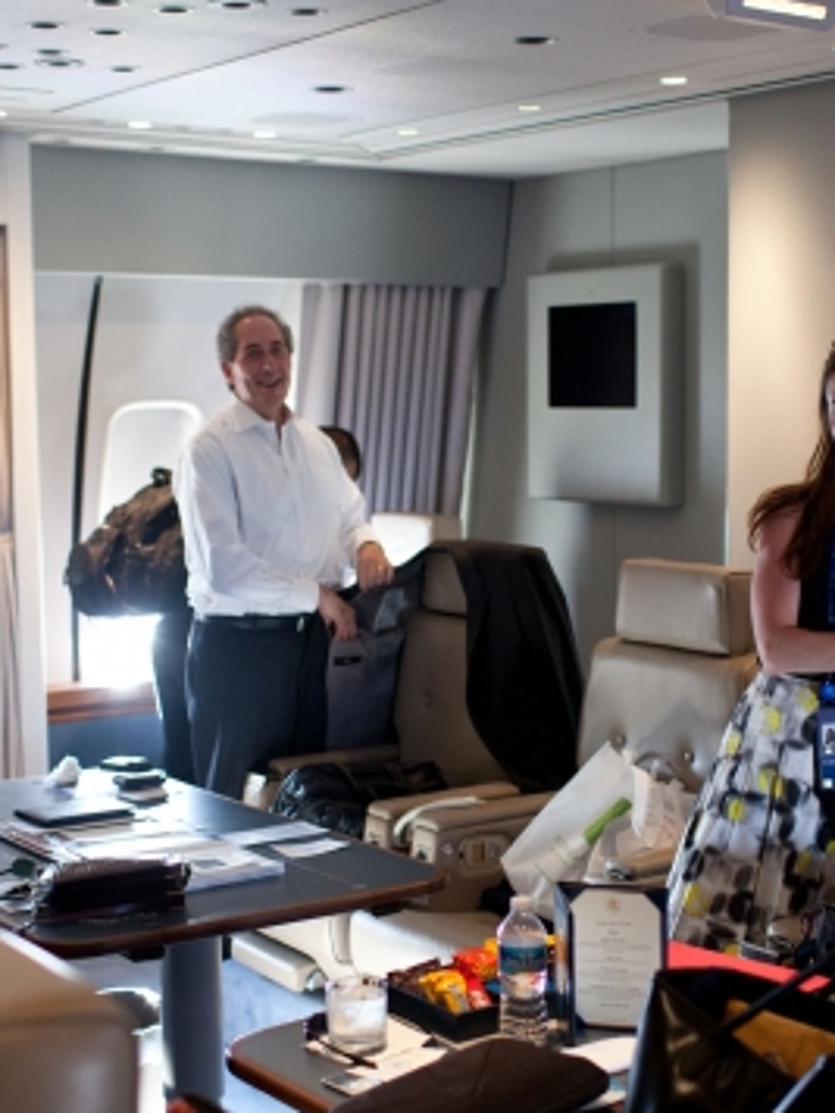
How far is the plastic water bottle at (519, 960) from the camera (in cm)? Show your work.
Edge pixels: (522, 893), (524, 1041)
True span ~ 22.2 cm
Apparent span = sqrt((524 - 522)**2 + (1041 - 893)**2) = 148 px
Focal length ~ 1930 px
Depth = focal length * true span / apparent span = 1930 * 22.2 / 148 = 289.5 cm
